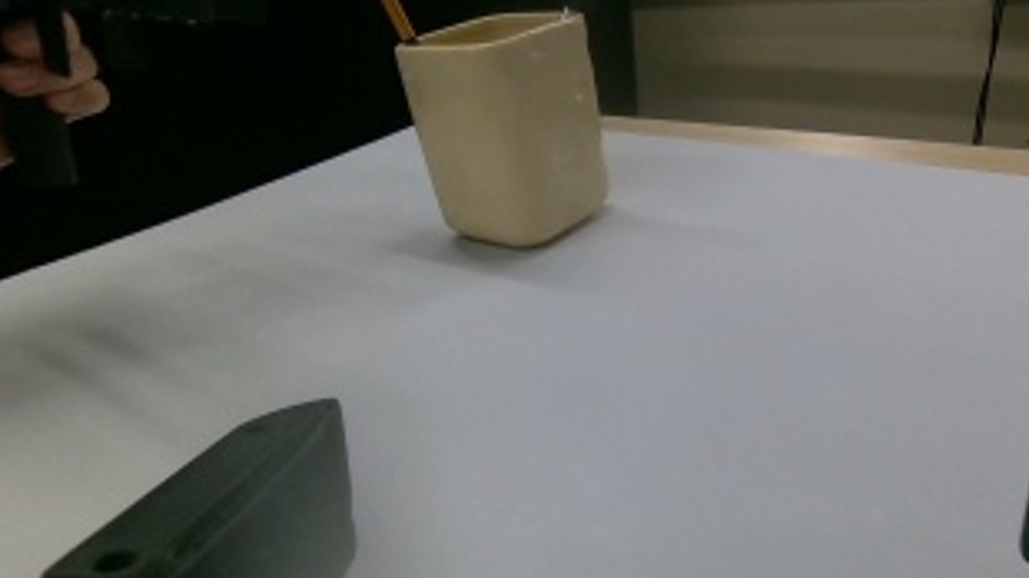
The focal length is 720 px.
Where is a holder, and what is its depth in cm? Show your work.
Location: (506, 127)
Endpoints: (427, 149), (596, 112)
Apparent size = √((596 − 427)² + (149 − 112)²) = 173 px
Actual size ≈ 9.4 cm
Depth = focal length × actual size / apparent size = 720 × 9.4 / 173 = 39.1 cm
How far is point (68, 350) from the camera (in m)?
0.386
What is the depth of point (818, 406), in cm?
25.7
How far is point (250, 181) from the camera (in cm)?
83.1
